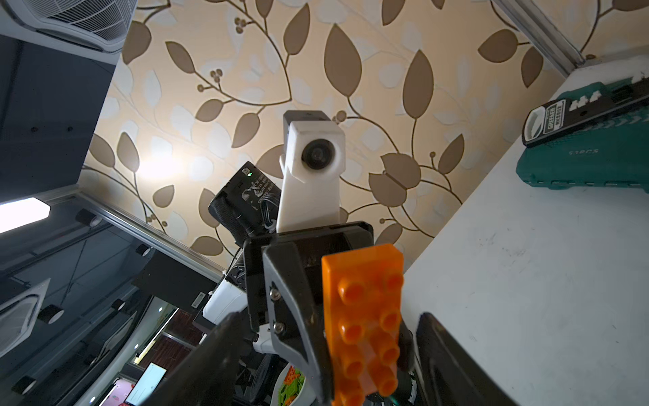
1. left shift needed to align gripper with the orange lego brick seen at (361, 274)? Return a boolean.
False
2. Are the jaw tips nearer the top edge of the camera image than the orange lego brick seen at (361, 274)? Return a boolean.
False
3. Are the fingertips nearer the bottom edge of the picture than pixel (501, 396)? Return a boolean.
False
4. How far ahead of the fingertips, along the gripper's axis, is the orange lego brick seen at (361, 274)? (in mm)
7
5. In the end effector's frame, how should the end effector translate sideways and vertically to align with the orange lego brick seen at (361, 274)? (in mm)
right: 12 / up: 22
